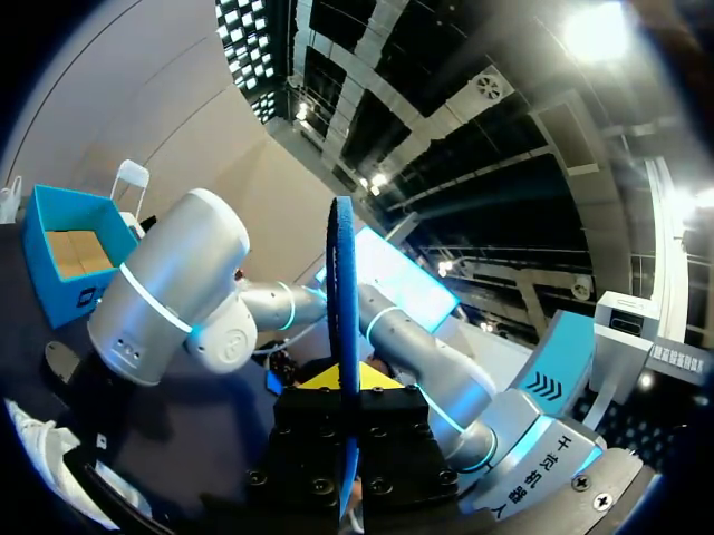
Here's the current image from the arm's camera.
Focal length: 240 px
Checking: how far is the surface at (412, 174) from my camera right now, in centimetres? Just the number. 727.7
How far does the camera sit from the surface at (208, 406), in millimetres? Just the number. 475
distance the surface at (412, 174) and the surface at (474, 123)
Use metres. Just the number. 3.171
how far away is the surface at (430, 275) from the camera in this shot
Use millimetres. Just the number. 1738
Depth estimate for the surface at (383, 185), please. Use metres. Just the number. 8.633
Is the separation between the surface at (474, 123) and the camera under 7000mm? yes
